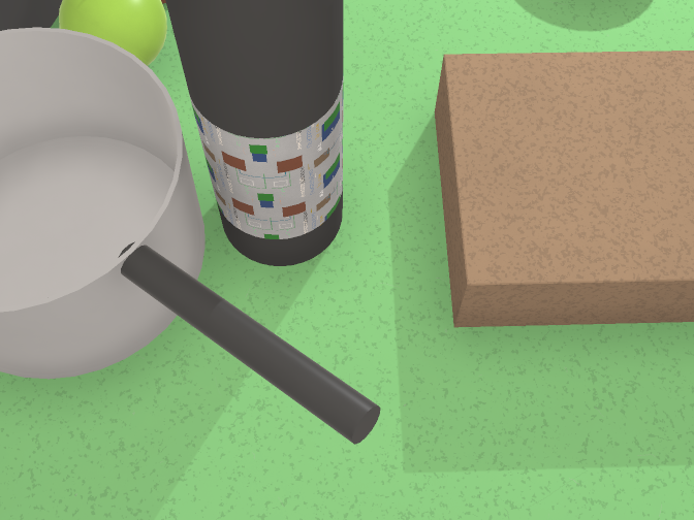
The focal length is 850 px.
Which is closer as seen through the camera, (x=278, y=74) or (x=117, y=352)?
(x=278, y=74)

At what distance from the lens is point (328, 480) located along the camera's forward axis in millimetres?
528

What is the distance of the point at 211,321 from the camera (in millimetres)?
440

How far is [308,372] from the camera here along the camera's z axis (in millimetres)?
414

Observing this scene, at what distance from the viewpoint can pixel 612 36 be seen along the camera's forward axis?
69.4cm

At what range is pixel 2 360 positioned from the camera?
20.79 inches

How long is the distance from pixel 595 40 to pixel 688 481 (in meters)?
0.358

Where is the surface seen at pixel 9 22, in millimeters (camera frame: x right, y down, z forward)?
(-275, -194, 690)

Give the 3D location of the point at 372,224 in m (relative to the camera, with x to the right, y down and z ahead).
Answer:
(0.018, -0.026, 0.612)

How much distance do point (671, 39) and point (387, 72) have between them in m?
0.237

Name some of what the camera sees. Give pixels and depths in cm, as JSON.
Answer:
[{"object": "pot", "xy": [54, 206], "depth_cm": 61.2}, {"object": "box", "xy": [607, 190], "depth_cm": 54.6}]

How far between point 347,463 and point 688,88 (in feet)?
1.134

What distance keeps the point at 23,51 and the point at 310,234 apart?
223 mm

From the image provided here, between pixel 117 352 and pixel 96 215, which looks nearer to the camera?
pixel 117 352

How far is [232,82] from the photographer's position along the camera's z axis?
41.7 cm

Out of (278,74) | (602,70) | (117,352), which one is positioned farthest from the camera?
(602,70)

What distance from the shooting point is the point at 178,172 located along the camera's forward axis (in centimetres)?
49.5

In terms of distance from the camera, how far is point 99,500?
1.712 feet
